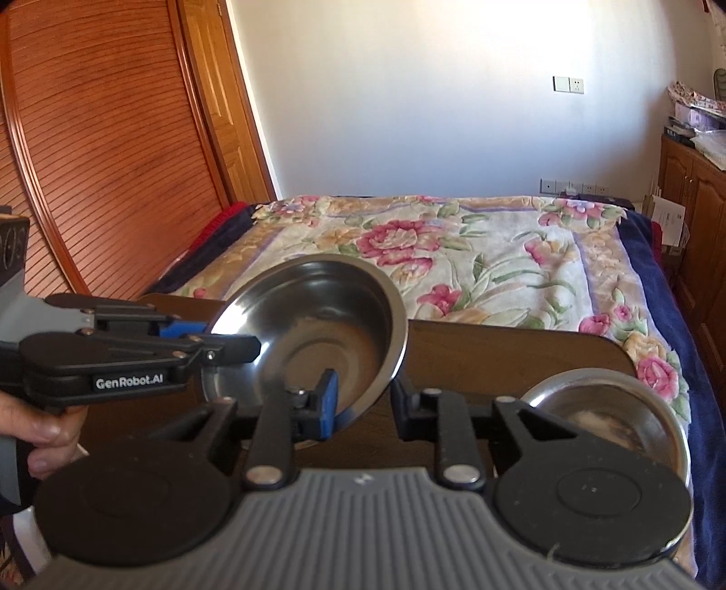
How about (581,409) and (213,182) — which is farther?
(213,182)

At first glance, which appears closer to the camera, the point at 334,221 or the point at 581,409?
the point at 581,409

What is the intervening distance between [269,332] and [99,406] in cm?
30.2

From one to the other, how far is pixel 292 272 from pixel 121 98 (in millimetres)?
1090

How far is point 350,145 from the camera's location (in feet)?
6.355

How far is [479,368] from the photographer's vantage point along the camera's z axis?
260 mm

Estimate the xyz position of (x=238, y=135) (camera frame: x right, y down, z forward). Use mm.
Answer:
(-824, -1064, 1908)

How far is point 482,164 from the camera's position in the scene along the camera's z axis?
5.638 ft

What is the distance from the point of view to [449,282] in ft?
2.694

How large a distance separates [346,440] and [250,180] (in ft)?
7.209

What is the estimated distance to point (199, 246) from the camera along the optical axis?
1.087 metres

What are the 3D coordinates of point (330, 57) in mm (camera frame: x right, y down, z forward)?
(-203, -1418, 1607)

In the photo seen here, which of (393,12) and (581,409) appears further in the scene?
(393,12)

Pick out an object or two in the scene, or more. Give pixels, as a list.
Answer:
- slatted wooden door (90, 149)

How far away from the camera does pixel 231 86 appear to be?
5.685 ft

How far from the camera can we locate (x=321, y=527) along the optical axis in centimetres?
4.4

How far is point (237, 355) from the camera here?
17.6cm

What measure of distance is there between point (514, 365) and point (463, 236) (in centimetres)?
79.2
